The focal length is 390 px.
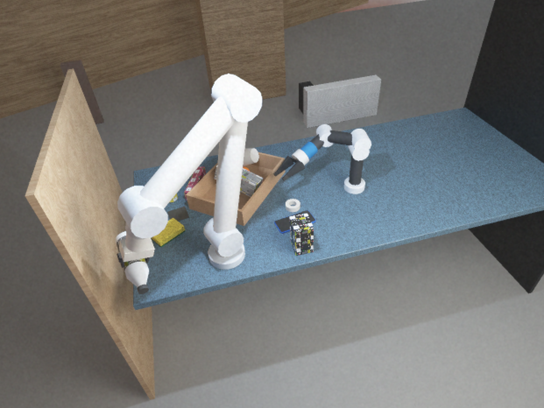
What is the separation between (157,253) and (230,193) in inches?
17.08

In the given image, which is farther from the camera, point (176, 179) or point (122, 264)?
point (122, 264)

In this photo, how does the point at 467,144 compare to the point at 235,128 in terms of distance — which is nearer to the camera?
the point at 235,128

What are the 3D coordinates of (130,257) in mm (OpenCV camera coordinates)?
(-401, 153, 1109)

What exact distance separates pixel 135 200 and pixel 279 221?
2.128 ft

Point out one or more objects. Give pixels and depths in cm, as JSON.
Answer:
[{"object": "sponge", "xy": [169, 233], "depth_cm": 147.3}, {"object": "tile", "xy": [179, 214], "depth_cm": 159.3}, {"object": "box", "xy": [301, 234], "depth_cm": 132.7}]

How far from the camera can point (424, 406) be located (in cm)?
158.8

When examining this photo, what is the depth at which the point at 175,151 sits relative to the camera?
3.383ft

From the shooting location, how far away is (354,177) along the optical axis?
5.228ft

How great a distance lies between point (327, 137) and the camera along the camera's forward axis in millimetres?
1582

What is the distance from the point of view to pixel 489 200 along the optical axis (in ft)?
5.116

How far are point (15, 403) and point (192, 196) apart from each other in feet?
3.937

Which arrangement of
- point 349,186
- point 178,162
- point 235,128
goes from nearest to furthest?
point 178,162 < point 235,128 < point 349,186

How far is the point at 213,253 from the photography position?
137.6 centimetres

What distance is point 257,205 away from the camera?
5.224 ft

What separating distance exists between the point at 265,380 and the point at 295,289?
0.501 meters

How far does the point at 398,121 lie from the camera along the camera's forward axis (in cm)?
205.4

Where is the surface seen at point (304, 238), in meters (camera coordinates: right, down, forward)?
(0.111, 0.119, 1.344)
